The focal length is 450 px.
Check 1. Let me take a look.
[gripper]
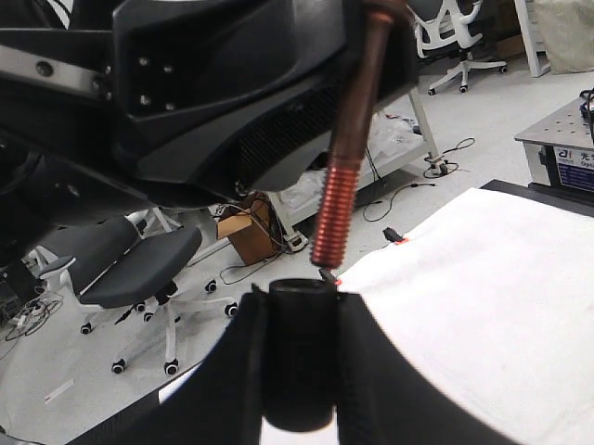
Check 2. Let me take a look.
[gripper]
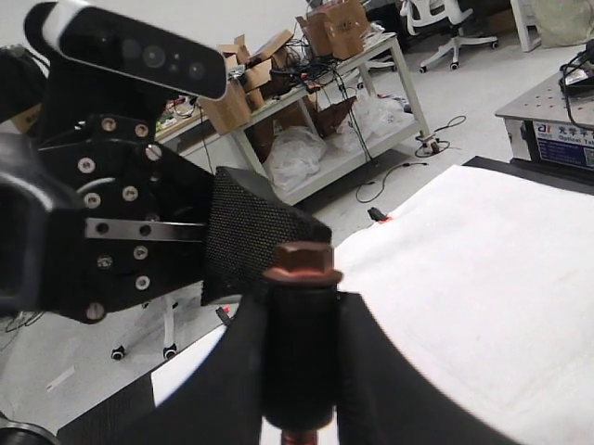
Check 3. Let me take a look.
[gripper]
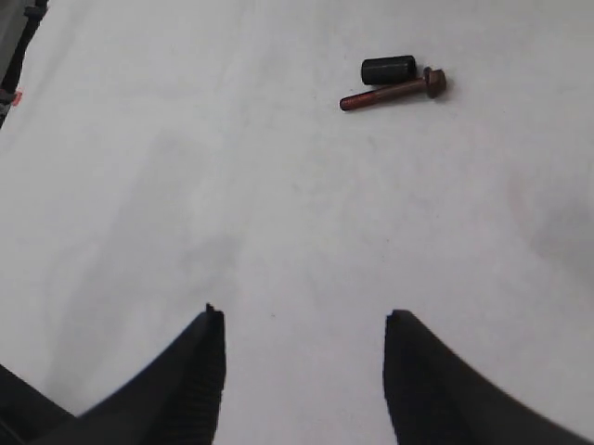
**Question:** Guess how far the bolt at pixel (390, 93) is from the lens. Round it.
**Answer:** 12 inches

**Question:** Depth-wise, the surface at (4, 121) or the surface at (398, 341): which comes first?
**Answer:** the surface at (398, 341)

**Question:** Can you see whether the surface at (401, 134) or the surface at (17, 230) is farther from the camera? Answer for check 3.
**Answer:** the surface at (17, 230)

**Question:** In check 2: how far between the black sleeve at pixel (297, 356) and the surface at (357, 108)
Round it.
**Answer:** 111 inches

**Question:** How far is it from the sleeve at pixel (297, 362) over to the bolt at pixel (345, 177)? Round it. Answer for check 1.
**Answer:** 2 inches

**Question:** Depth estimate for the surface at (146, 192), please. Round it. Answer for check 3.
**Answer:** 17 inches

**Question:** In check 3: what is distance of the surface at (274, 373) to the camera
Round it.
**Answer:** 12 inches

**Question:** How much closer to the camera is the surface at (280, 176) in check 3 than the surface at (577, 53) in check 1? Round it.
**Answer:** 103 inches

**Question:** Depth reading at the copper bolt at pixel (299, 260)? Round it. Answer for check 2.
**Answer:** 4 inches

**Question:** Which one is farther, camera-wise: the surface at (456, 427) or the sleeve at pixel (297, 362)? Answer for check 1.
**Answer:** the sleeve at pixel (297, 362)

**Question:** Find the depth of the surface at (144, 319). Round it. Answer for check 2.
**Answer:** 97 inches

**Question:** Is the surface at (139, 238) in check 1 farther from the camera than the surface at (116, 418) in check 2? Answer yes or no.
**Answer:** yes

